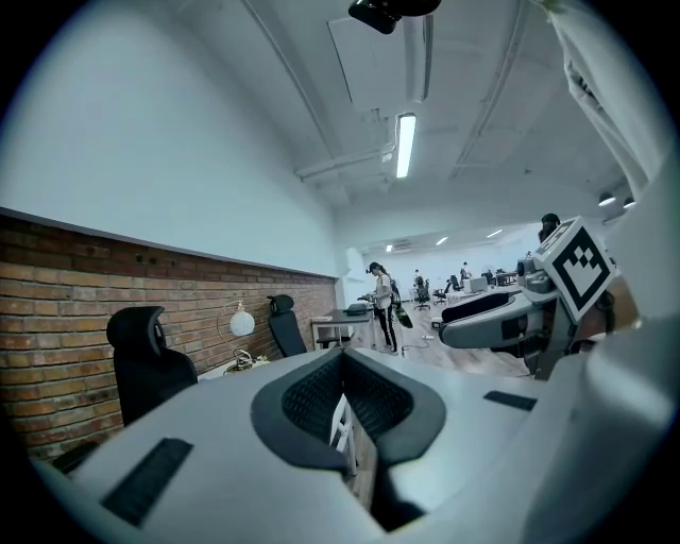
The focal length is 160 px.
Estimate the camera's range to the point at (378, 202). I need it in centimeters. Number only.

338.6

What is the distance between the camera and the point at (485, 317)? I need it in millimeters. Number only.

124

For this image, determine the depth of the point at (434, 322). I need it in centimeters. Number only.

344.9

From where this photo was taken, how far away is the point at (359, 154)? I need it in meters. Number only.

1.705

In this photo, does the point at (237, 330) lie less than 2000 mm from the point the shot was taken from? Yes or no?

Yes

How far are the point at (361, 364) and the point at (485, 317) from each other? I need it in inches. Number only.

5.3

